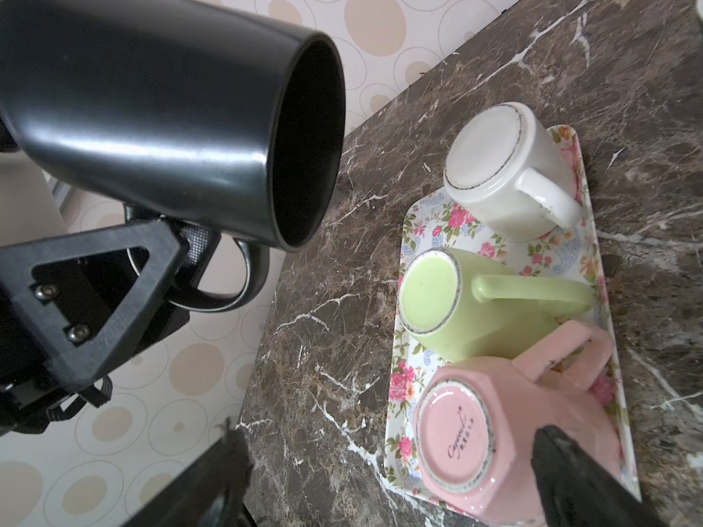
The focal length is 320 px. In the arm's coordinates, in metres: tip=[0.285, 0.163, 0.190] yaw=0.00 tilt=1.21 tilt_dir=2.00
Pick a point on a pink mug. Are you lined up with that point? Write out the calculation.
Pink mug: pixel (489, 399)
Going straight down, the gripper lands at: (511, 454)
Offset right in the image ≈ -0.007 m
Offset up in the image ≈ 0.022 m
Image right, in the arm's axes = (cos(yaw), sin(yaw)) = (cos(0.00), sin(0.00)) = (1.000, 0.000)
Image up, in the arm's axes = (-sin(yaw), cos(yaw)) = (0.000, 1.000)
Move = offset right · image right + offset up · image up = -0.007 · (1.000, 0.000) + 0.022 · (0.000, 1.000) = (-0.007, 0.022) m
Goal = tip + move = (0.285, 0.163) + (-0.007, 0.022) = (0.278, 0.185) m
Length of the move = √((-0.007)² + 0.022²) = 0.023 m
Lined up (within 0.02 m)? 0.023 ≥ 0.02, so no
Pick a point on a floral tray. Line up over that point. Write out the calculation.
Floral tray: pixel (439, 224)
Going straight down, the gripper lands at: (511, 454)
Offset right in the image ≈ -0.107 m
Offset up in the image ≈ 0.233 m
Image right, in the arm's axes = (cos(yaw), sin(yaw)) = (cos(0.00), sin(0.00)) = (1.000, 0.000)
Image up, in the arm's axes = (-sin(yaw), cos(yaw)) = (0.000, 1.000)
Move = offset right · image right + offset up · image up = -0.107 · (1.000, 0.000) + 0.233 · (0.000, 1.000) = (-0.107, 0.233) m
Goal = tip + move = (0.285, 0.163) + (-0.107, 0.233) = (0.178, 0.396) m
Length of the move = √((-0.107)² + 0.233²) = 0.256 m
Lined up already (within 0.02 m)? 0.256 ≥ 0.02, so no
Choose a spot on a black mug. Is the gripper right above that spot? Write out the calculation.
Black mug: pixel (171, 102)
Going straight down, the gripper lands at: (511, 454)
Offset right in the image ≈ -0.010 m
Offset up in the image ≈ 0.084 m
Image right, in the arm's axes = (cos(yaw), sin(yaw)) = (cos(0.00), sin(0.00)) = (1.000, 0.000)
Image up, in the arm's axes = (-sin(yaw), cos(yaw)) = (0.000, 1.000)
Move = offset right · image right + offset up · image up = -0.010 · (1.000, 0.000) + 0.084 · (0.000, 1.000) = (-0.010, 0.084) m
Goal = tip + move = (0.285, 0.163) + (-0.010, 0.084) = (0.275, 0.247) m
Length of the move = √((-0.010)² + 0.084²) = 0.085 m
Lined up (within 0.02 m)? 0.085 ≥ 0.02, so no
